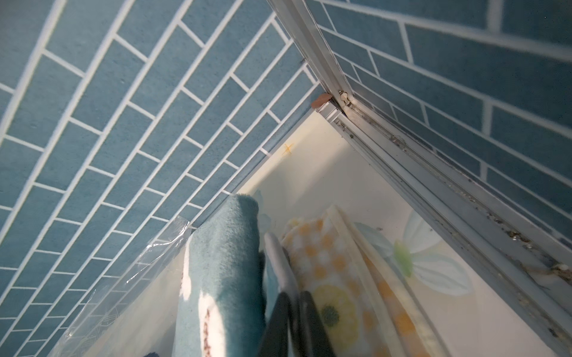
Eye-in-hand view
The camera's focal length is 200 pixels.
estimated depth of pixel x=91, y=306 (centimeters): 54
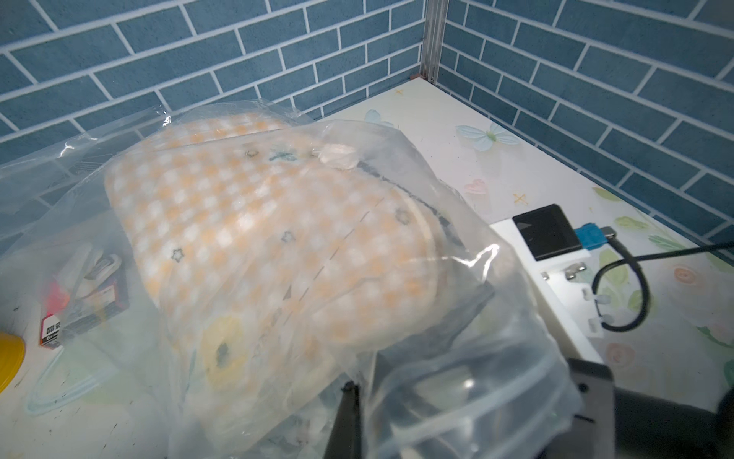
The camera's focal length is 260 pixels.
estimated depth of pixel x=596, y=150 (centimeters): 43
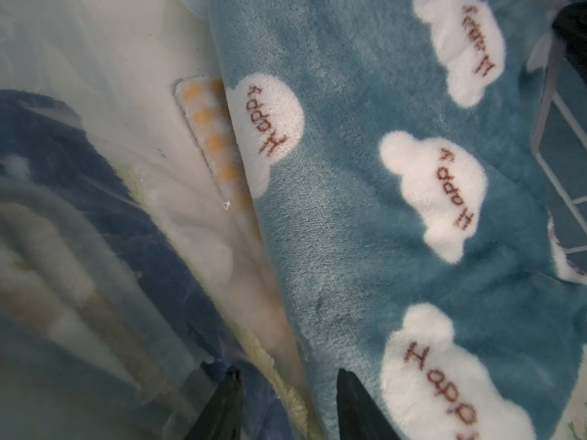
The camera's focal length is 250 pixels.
estimated depth of pixel x=498, y=190 (centimeters): 16
